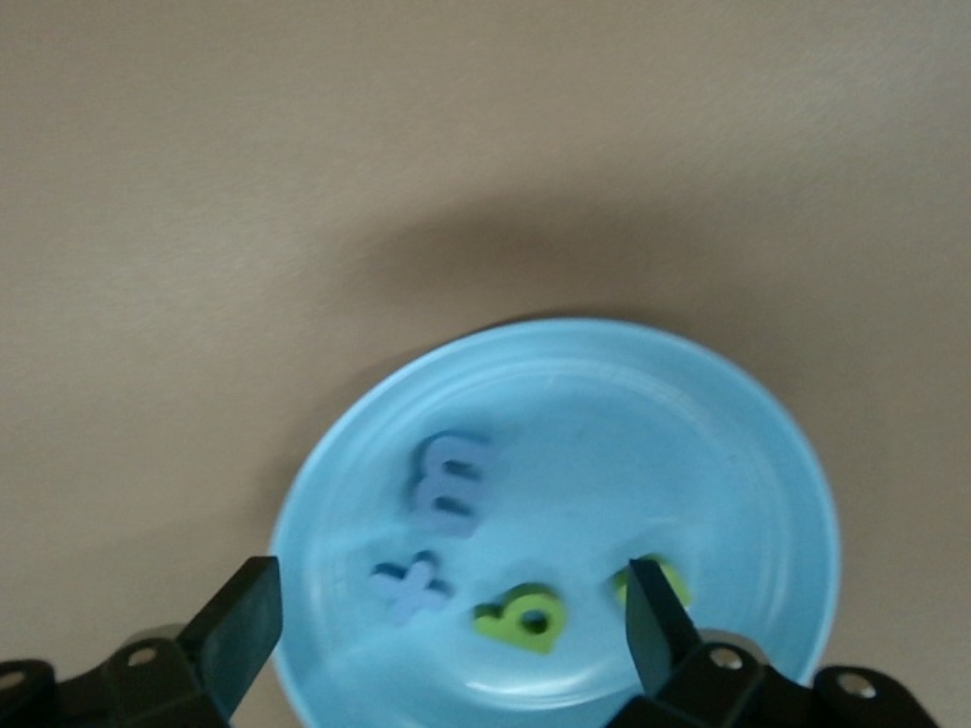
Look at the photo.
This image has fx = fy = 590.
To grab the blue plate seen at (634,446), do I steer left or right? right
How far must the jaws travel forward to reach the level of the blue plate? about 2.2 inches
In the wrist camera's image, what's the vertical gap between the blue plate and the gripper's pointing direction? up: 1.2 inches
